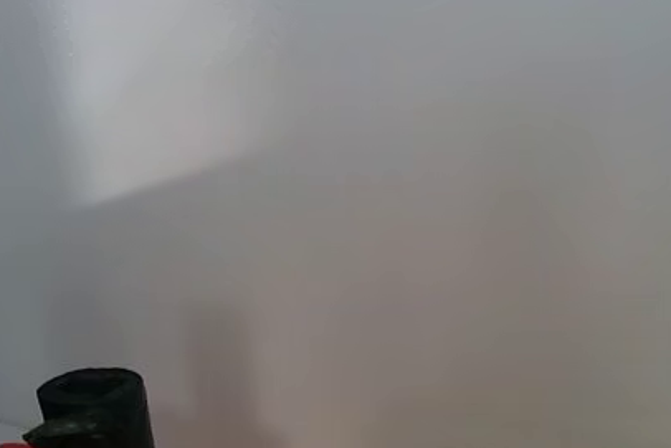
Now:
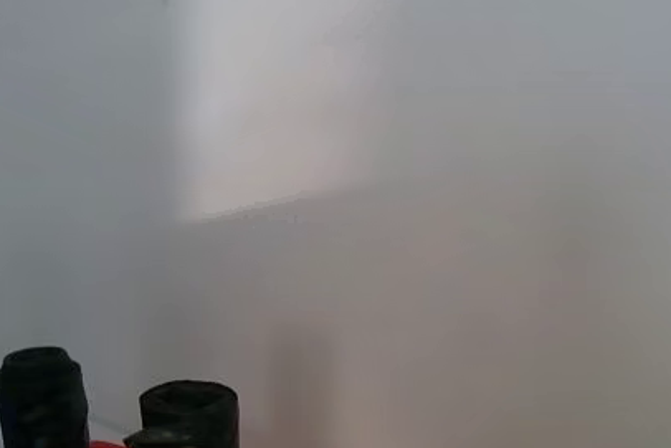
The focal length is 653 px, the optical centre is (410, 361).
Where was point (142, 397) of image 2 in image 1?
[40, 390]
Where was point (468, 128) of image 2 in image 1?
[358, 84]
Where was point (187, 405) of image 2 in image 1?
[89, 394]
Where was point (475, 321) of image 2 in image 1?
[386, 282]
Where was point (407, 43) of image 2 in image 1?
[286, 0]
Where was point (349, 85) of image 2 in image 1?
[232, 48]
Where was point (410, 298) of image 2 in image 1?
[320, 265]
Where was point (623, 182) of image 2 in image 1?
[516, 128]
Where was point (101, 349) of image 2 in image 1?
[9, 349]
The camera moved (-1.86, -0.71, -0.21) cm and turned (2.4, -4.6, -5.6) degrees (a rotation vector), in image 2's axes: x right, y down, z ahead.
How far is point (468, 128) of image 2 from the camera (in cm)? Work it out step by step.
In image 1: (358, 84)
Lens distortion: small
Without the rotation = (358, 84) rotated by (-2.4, 4.6, 5.6) degrees = (436, 115)
Parallax in x = 436 - 468 = -32 px
Pixels from centre = 436 - 410 = 26 px
Depth = (focal length * move right - pixels from centre * move ahead) / parallax = (653 * (-1.86) - 26 * (-0.21)) / (-32) = (-1214.58 - (-5.46)) / (-32) = -1209.12 / (-32) = 37.8 cm
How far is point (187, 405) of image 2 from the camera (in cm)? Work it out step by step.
In image 1: (89, 394)
Lens distortion: small
Without the rotation = (89, 394) rotated by (-2.4, 4.6, 5.6) degrees = (148, 392)
Parallax in x = 148 - 187 = -39 px
Pixels from centre = 148 - 410 = -262 px
Depth = (focal length * move right - pixels from centre * move ahead) / parallax = (653 * (-1.86) - (-262) * (-0.21)) / (-39) = (-1214.58 - 55.02) / (-39) = -1269.6 / (-39) = 32.6 cm
